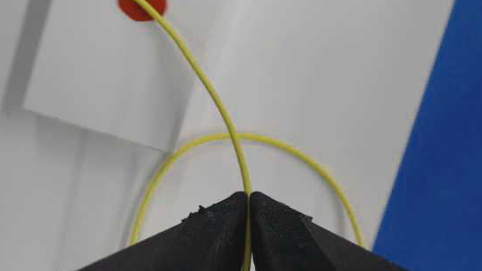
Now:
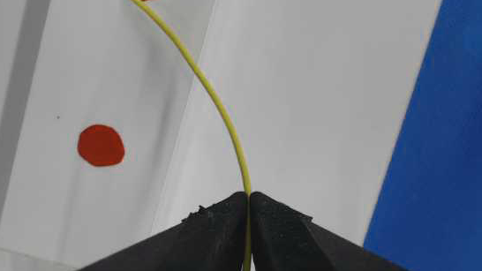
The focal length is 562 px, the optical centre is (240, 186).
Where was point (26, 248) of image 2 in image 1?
[56, 109]
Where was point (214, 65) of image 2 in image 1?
out of view
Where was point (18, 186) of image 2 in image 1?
[50, 40]
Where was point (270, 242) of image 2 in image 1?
on the gripper
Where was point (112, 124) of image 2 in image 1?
out of view
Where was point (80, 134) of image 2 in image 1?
out of view
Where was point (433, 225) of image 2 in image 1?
[480, 118]
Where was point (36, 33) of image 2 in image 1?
out of view
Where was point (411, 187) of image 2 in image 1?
[457, 76]
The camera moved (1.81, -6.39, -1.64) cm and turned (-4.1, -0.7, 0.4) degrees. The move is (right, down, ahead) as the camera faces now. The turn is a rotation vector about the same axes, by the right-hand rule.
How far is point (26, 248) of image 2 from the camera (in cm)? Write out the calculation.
Match in image 1: (56, 109)
Lens distortion: small
Corrected for the turn = (56, 109) rotated by (4.1, 0.7, -0.4) degrees = (61, 69)
Disparity in y = 69 - 248 = -179 px
Pixels from centre = 69 - 186 = -117 px
Depth = (focal length · move down - pixels from centre · move ahead) / disparity = (562 · (-6.39) - (-117) · (-1.64)) / (-179) = (-3591.18 - 191.88) / (-179) = -3783.06 / (-179) = 21.1 cm
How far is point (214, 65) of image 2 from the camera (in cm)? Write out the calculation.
Match in image 1: out of view, so can't triangulate
Depth by eye ≈ 22.0 cm
